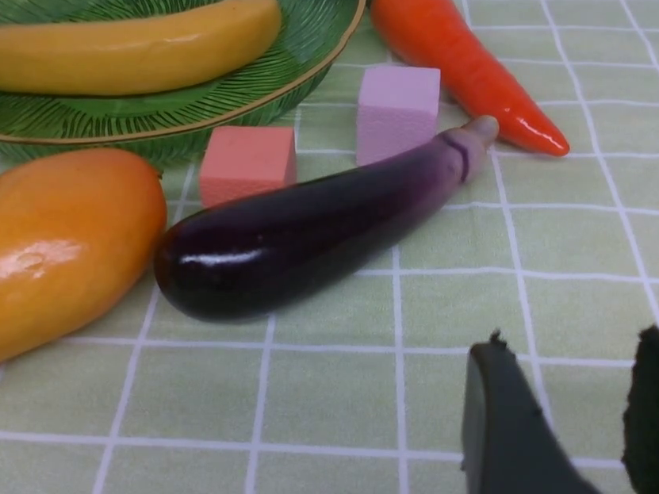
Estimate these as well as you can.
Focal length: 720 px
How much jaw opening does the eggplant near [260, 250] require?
3.7 centimetres
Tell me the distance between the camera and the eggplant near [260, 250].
24.5 centimetres
